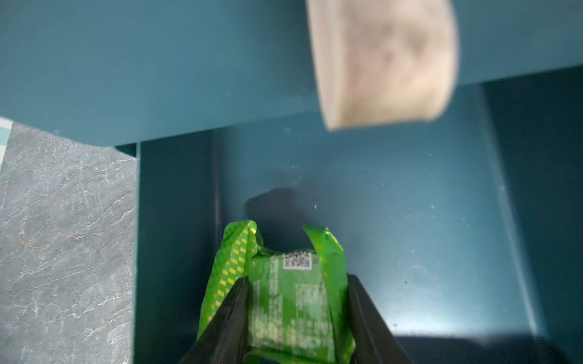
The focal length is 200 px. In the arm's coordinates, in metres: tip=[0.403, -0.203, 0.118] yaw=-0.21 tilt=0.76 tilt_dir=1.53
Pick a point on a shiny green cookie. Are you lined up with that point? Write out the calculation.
Shiny green cookie: at (293, 302)
Going straight down, the gripper lands at: (294, 291)
Error right in the image ~ 0.002 m
Error up in the image ~ 0.000 m
Image right, in the arm's axes = (cos(yaw), sin(yaw)) = (cos(-0.21), sin(-0.21)) = (0.978, -0.208)
Image up, in the arm's axes = (-sin(yaw), cos(yaw)) = (0.208, 0.978)
Move = error right * image right + error up * image up = 0.002 * (0.978, -0.208) + 0.000 * (0.208, 0.978) = (0.002, 0.000) m
Goal = tip + move = (0.403, -0.203) + (0.002, 0.000) = (0.405, -0.203) m
Length of the move = sqrt(0.002**2 + 0.000**2) = 0.002 m
Lined up (within 0.02 m)? 0.002 < 0.02, so yes
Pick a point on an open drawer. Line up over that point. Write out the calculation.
Open drawer: at (394, 220)
Going straight down, the gripper lands at: (294, 291)
Error right in the image ~ 0.057 m
Error up in the image ~ 0.032 m
Image right, in the arm's axes = (cos(yaw), sin(yaw)) = (cos(-0.21), sin(-0.21)) = (0.978, -0.208)
Image up, in the arm's axes = (-sin(yaw), cos(yaw)) = (0.208, 0.978)
Move = error right * image right + error up * image up = 0.057 * (0.978, -0.208) + 0.032 * (0.208, 0.978) = (0.062, 0.019) m
Goal = tip + move = (0.403, -0.203) + (0.062, 0.019) = (0.465, -0.184) m
Length of the move = sqrt(0.062**2 + 0.019**2) = 0.065 m
Lined up to begin with (within 0.02 m)? 0.065 >= 0.02, so no
